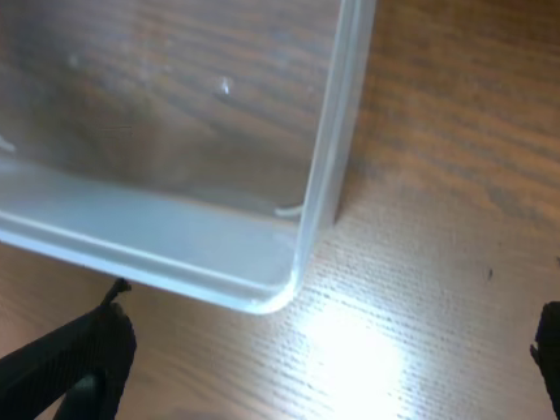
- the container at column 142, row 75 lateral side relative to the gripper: left
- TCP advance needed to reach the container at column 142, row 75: 220 mm
